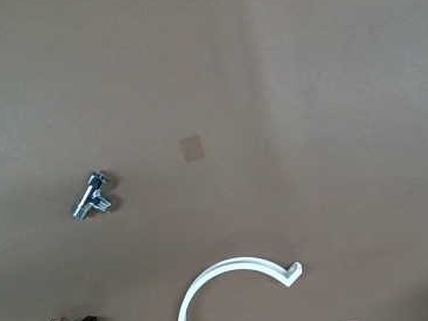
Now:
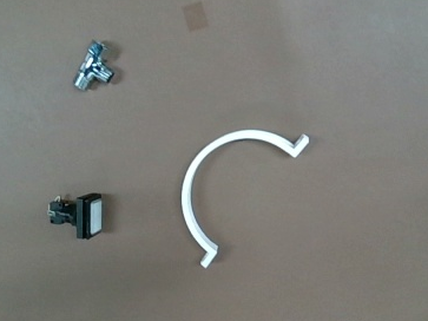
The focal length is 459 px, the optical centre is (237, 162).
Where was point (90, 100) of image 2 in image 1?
[88, 228]
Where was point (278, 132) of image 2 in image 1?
[273, 259]
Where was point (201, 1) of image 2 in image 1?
[198, 135]
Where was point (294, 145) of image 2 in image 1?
[287, 274]
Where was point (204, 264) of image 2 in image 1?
out of view
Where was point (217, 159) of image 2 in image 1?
[213, 285]
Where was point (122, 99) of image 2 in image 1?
[119, 227]
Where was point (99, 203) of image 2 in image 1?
out of view
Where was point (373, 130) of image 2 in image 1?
[363, 257]
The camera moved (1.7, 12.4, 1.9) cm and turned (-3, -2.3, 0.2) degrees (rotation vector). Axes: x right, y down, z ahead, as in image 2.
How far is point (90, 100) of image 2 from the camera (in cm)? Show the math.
Match in image 1: (88, 228)
Lens distortion: small
With the camera's turn undone = (88, 228) rotated by (3, 2.3, -0.2) degrees = (109, 203)
Shift in y = 203 - 100 = 103 px
Pixels from centre = 203 - 162 = 41 px
Depth = (focal length × move down - pixels from centre × move ahead) / shift = (459 × 12.4 - 41 × 1.9) / 103 = (5691.6 - 77.9) / 103 = 5613.7 / 103 = 54.5 cm
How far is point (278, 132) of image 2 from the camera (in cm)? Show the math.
Match in image 1: (273, 259)
Lens distortion: small
With the camera's turn undone = (273, 259) rotated by (3, 2.3, -0.2) degrees = (291, 234)
Shift in y = 234 - 132 = 102 px
Pixels from centre = 234 - 162 = 72 px
Depth = (focal length × move down - pixels from centre × move ahead) / shift = (459 × 12.4 - 72 × 1.9) / 102 = (5691.6 - 136.8) / 102 = 5554.8 / 102 = 54.5 cm
